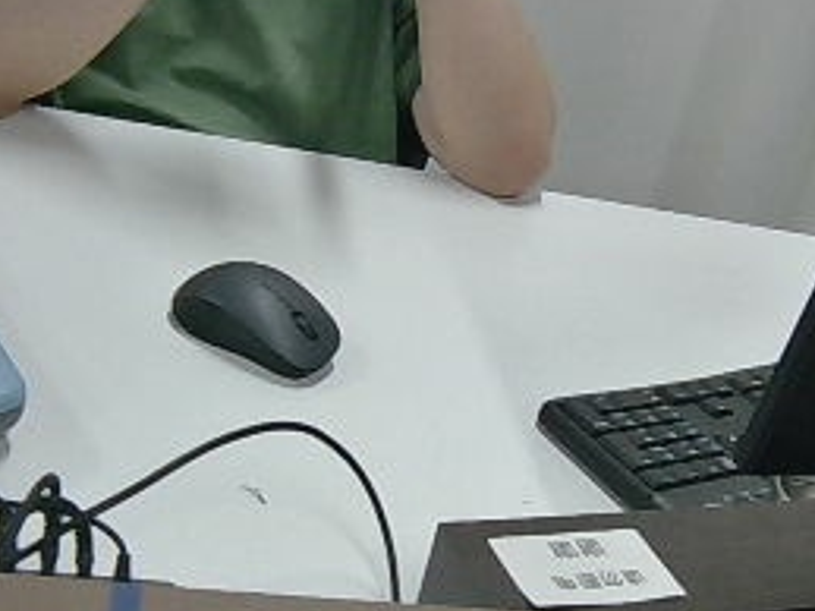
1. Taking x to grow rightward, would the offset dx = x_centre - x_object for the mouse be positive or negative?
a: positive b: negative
a
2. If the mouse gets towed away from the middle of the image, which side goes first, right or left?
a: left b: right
a
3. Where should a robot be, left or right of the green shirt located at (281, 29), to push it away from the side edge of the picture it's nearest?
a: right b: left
b
